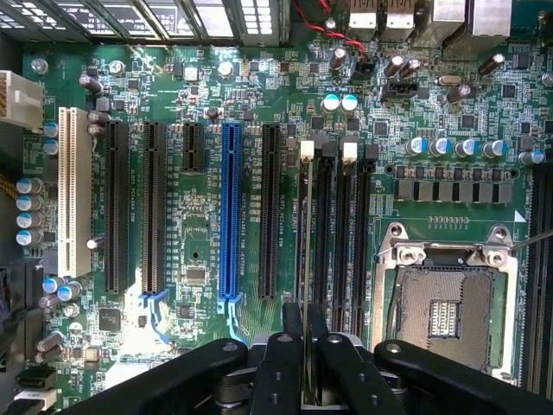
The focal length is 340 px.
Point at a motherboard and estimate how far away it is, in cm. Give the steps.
Position in the image: (244, 181)
Edges: (41, 226), (530, 213)
Span in pixels = √((530 − 41)² + (226 − 213)²) = 489 px
Real span ≈ 26.4 cm
Depth = focal length × real span / span in pixels = 340 × 26.4 / 489 = 18.4 cm
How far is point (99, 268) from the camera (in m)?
0.186
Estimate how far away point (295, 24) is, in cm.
17.7
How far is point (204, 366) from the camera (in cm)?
9.0
